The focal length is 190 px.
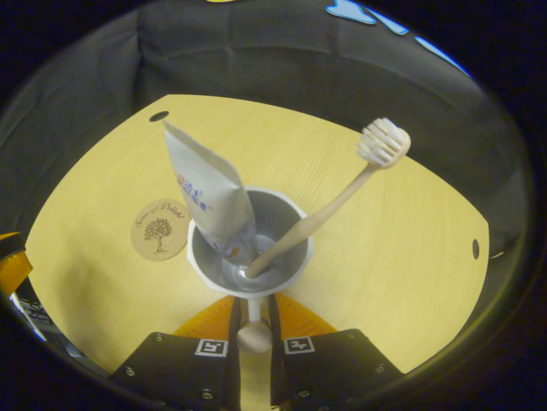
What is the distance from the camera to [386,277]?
0.559ft

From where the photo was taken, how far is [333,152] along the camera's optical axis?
28.8cm

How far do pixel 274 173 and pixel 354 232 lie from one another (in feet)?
0.421

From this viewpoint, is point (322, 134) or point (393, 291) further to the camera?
point (322, 134)

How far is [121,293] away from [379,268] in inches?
11.56

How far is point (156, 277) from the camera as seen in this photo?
0.502ft

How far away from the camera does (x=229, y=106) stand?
351 millimetres

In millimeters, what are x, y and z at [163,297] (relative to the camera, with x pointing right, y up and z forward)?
(-107, -102, 141)

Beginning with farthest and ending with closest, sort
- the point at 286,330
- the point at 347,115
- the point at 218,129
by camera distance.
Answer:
the point at 347,115 > the point at 218,129 > the point at 286,330

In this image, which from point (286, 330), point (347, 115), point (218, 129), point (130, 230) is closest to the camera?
point (286, 330)

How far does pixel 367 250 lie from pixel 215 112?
1.246 ft

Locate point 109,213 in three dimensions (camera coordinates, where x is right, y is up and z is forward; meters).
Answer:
(-0.225, -0.006, 0.188)

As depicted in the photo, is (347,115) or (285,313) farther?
(347,115)

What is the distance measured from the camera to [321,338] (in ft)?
0.216

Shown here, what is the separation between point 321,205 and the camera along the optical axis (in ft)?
0.727

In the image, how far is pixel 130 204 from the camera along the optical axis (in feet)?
0.653

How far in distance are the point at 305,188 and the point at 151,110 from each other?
0.442 m

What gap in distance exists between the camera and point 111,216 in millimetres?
186

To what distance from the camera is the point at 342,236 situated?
0.652ft

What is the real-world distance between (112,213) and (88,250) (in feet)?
0.244

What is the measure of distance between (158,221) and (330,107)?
43.5 cm

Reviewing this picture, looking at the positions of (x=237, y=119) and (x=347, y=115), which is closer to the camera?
(x=237, y=119)

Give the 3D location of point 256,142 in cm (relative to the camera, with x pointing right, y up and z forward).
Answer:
(-2.3, 11.0, 27.7)
